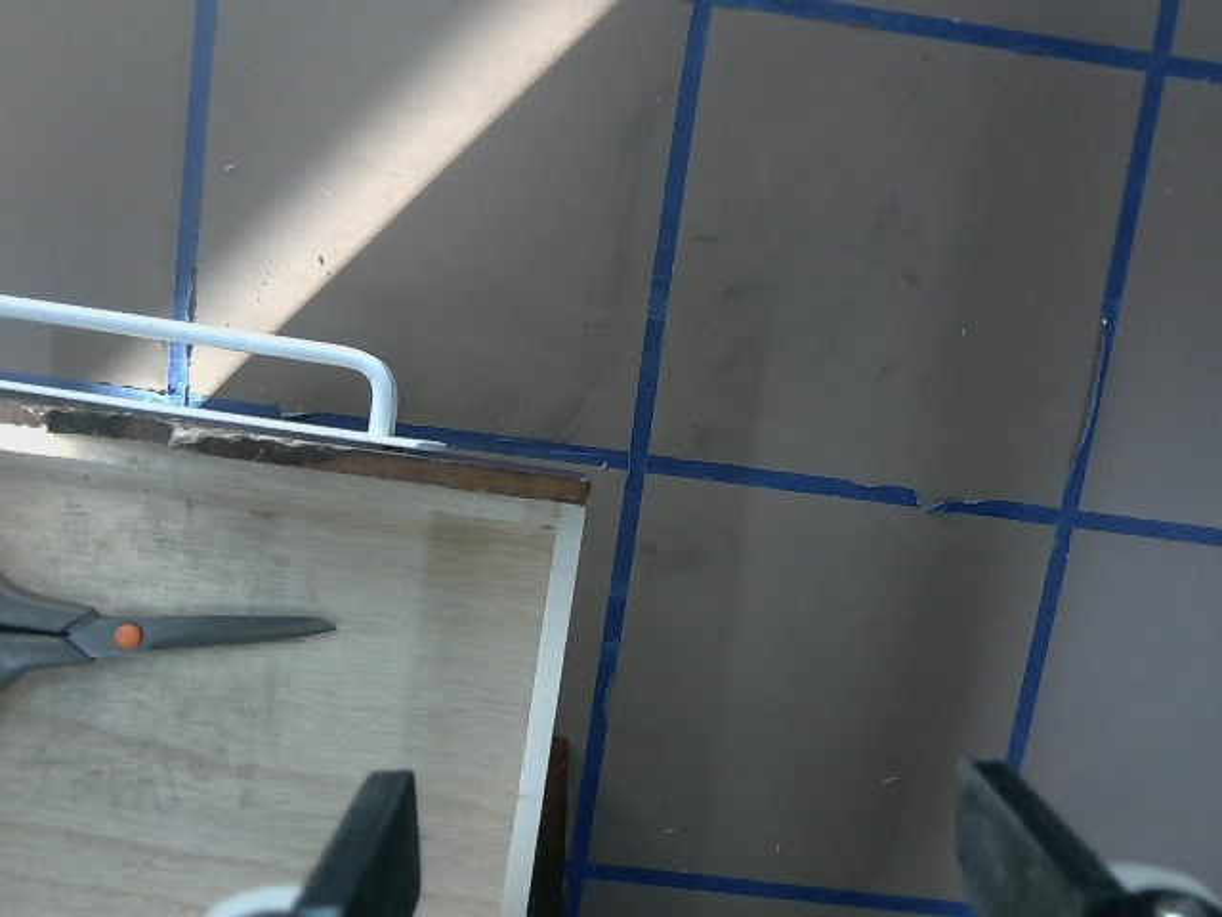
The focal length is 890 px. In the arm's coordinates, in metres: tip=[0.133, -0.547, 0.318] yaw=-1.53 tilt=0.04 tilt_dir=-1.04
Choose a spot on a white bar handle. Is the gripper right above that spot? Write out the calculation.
White bar handle: at (27, 310)
Where the gripper would land: (623, 520)
Offset right in the picture ≈ -0.216 m
Offset up in the picture ≈ 0.102 m
Picture right, in the arm's axes = (cos(yaw), sin(yaw)) = (cos(-1.53), sin(-1.53)) = (0.041, -0.999)
Picture up, in the arm's axes = (-sin(yaw), cos(yaw)) = (0.999, 0.041)
Move = offset right × picture right + offset up × picture up = -0.216 × (0.041, -0.999) + 0.102 × (0.999, 0.041) = (0.093, 0.220) m
Target = tip + move = (0.133, -0.547) + (0.093, 0.220) = (0.226, -0.327) m
Length of the move = √(0.093² + 0.220²) = 0.239 m
Lined up (within 0.02 m)? 0.239 ≥ 0.02, so no
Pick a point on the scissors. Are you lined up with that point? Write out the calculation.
Scissors: at (44, 631)
Where the gripper would land: (623, 520)
Offset right in the picture ≈ -0.231 m
Offset up in the picture ≈ -0.021 m
Picture right, in the arm's axes = (cos(yaw), sin(yaw)) = (cos(-1.53), sin(-1.53)) = (0.041, -0.999)
Picture up, in the arm's axes = (-sin(yaw), cos(yaw)) = (0.999, 0.041)
Move = offset right × picture right + offset up × picture up = -0.231 × (0.041, -0.999) + (-0.021) × (0.999, 0.041) = (-0.030, 0.230) m
Target = tip + move = (0.133, -0.547) + (-0.030, 0.230) = (0.103, -0.317) m
Length of the move = √((-0.030)² + 0.230²) = 0.232 m
Lined up (within 0.02 m)? 0.232 ≥ 0.02, so no
